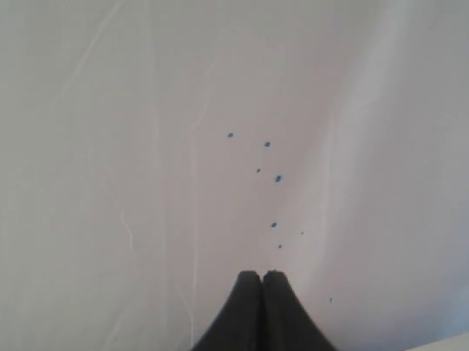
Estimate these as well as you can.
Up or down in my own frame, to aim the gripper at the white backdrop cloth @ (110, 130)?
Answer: down
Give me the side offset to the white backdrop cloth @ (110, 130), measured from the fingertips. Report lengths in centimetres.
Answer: left 16.9
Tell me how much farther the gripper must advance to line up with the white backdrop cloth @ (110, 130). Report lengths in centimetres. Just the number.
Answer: 38.2
